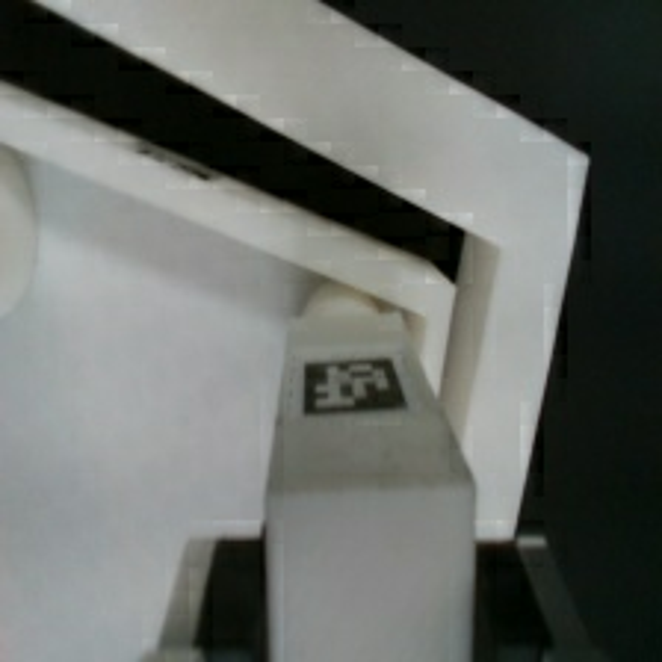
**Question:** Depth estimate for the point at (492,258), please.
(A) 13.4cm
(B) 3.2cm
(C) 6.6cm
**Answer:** A

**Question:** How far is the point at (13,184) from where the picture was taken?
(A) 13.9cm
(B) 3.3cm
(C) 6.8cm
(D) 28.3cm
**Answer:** A

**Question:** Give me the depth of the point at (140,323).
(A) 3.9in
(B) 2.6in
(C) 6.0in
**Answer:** C

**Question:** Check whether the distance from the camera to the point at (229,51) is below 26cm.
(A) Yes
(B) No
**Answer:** A

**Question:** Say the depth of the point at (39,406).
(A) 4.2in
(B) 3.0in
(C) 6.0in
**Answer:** C

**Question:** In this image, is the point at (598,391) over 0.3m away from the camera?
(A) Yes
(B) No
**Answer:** B

